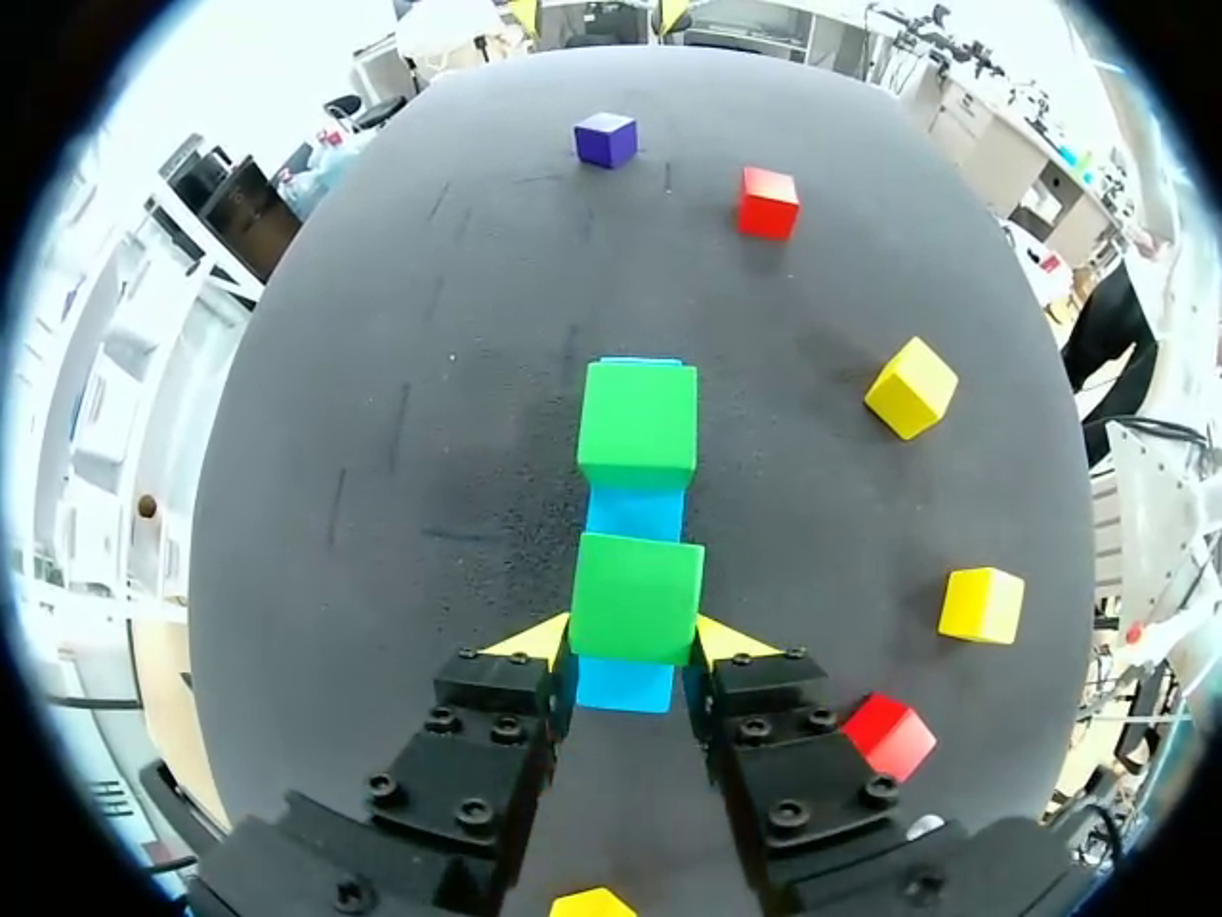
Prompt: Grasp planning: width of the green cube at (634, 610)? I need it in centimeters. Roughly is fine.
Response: roughly 3 cm

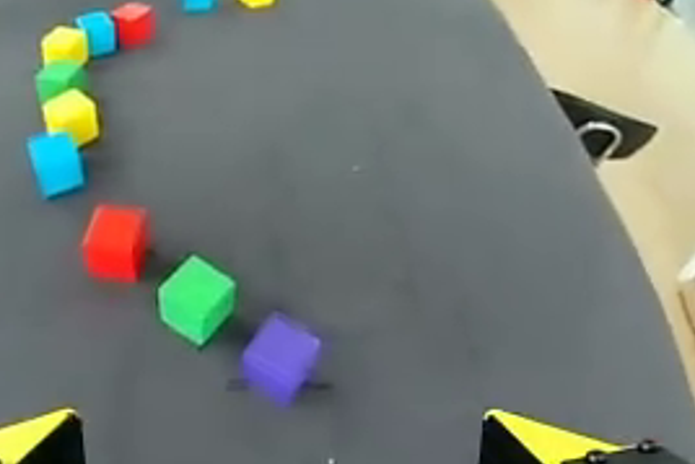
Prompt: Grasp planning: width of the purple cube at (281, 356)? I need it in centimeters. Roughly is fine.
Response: roughly 3 cm

